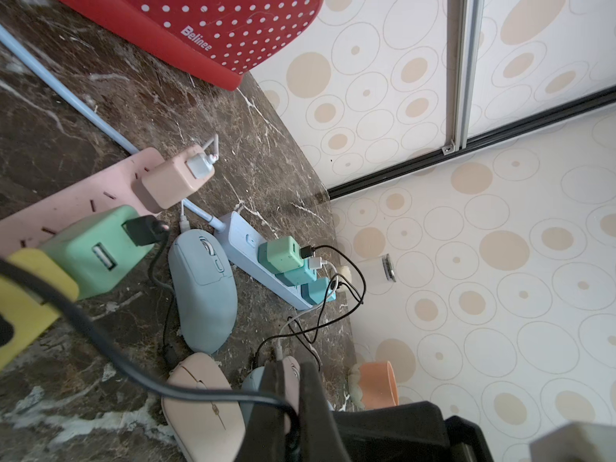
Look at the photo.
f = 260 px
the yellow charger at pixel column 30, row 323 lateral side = left
